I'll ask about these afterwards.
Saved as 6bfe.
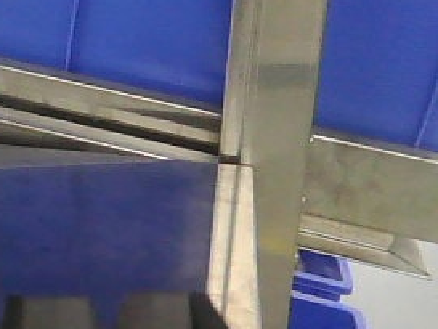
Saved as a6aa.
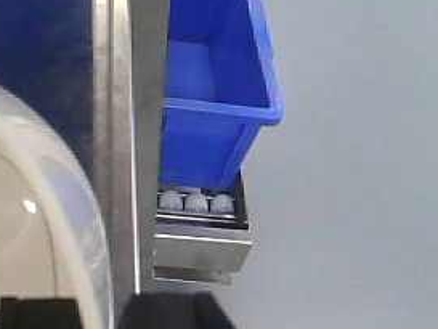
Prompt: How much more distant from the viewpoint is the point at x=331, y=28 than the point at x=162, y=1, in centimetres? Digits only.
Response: 110.8

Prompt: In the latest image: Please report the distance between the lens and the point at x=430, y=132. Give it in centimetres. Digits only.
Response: 154.2

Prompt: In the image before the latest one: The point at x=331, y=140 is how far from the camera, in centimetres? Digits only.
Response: 62.3

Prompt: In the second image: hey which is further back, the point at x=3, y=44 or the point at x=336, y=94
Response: point at x=336, y=94

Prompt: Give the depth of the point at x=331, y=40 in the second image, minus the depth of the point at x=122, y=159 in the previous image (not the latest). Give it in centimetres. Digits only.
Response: 112.8

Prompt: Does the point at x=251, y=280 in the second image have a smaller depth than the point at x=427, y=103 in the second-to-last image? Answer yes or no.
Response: no

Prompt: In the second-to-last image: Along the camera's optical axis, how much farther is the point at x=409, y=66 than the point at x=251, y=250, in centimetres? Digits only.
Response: 15.1

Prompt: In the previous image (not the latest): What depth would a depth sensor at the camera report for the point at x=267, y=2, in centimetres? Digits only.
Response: 55.2

